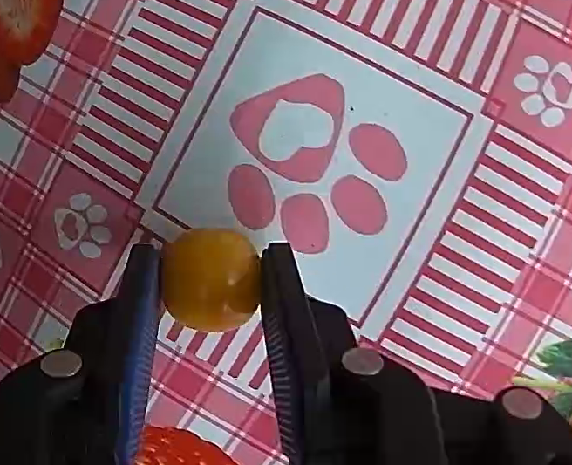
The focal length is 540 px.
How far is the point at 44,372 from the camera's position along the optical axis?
74 millimetres

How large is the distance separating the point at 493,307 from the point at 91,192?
11.6 cm

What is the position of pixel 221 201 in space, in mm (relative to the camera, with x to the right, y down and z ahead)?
(-17, -8, 142)

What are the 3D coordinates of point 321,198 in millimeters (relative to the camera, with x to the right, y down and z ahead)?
(9, -9, 139)

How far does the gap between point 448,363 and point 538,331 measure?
0.086ft

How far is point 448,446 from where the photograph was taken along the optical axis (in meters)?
0.076

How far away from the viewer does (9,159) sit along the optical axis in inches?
5.89

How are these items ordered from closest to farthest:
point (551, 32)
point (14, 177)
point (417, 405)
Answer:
point (417, 405)
point (551, 32)
point (14, 177)

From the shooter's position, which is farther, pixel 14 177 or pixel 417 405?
pixel 14 177

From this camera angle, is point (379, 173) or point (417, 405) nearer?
point (417, 405)

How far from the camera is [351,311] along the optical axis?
14.1 centimetres

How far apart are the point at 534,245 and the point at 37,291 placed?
0.143m

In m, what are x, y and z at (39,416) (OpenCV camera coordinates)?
(-0.032, 0.027, 0.066)

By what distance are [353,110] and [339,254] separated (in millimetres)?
37

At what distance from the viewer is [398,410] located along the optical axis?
73mm

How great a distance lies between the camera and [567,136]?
5.08 inches

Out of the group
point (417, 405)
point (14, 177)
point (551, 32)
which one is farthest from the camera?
point (14, 177)

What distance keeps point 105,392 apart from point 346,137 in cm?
8.9

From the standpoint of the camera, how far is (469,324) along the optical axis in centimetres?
13.8

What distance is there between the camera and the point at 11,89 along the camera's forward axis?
0.483 feet

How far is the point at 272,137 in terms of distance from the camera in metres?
0.139

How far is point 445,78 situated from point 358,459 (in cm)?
9.7
